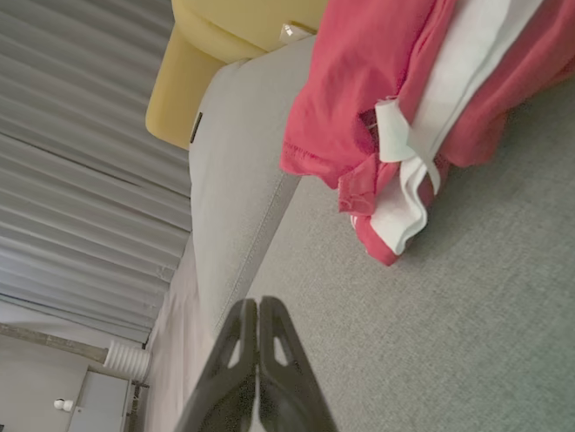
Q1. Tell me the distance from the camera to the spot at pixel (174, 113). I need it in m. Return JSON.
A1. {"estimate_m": 2.87}

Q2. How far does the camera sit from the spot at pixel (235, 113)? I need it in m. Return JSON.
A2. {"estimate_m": 1.15}

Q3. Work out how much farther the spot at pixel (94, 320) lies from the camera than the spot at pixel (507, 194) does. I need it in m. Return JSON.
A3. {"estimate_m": 3.86}

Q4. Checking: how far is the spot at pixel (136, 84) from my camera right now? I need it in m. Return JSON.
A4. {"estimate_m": 3.57}

